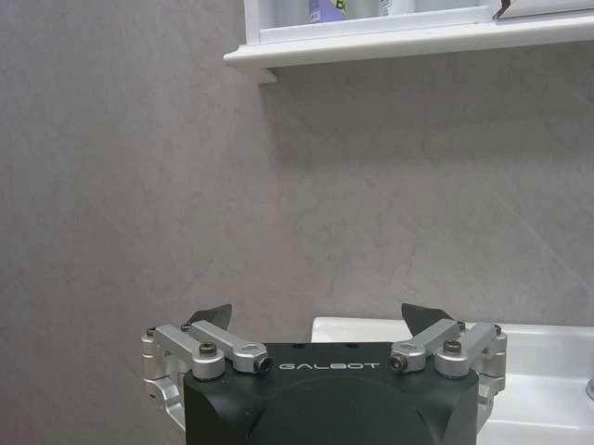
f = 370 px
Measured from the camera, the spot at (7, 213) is 631 mm away.
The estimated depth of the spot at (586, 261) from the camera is 490 mm.
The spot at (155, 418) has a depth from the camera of 693 mm.
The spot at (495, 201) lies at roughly 500 mm from the camera.
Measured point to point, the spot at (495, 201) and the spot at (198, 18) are 491 mm apart.
